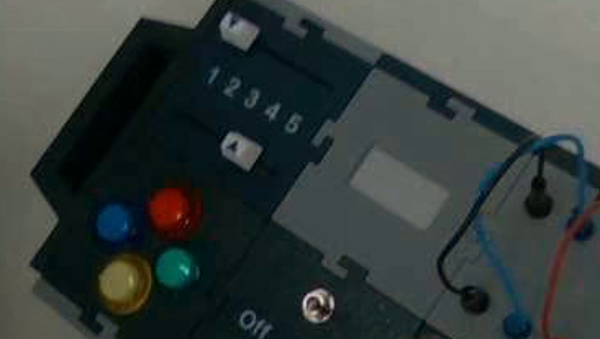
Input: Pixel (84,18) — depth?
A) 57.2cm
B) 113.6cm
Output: A
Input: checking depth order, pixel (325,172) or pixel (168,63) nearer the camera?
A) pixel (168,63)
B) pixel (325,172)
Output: B
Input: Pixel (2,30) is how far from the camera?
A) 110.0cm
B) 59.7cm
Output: B
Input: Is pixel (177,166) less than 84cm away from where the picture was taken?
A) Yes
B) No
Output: A
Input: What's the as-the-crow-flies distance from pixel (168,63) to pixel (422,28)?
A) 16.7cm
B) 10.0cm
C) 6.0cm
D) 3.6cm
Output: A
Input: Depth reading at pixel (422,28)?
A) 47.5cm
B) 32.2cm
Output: A
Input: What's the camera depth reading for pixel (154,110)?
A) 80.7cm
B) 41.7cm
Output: B
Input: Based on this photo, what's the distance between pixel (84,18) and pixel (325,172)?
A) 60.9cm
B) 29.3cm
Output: B
